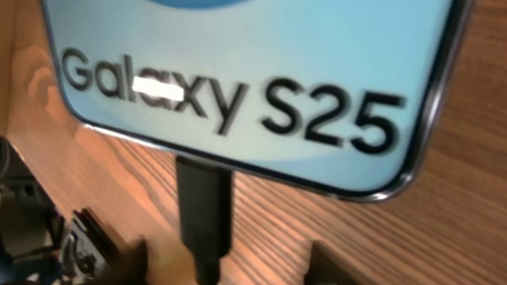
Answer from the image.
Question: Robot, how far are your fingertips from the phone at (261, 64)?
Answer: approx 66 millimeters

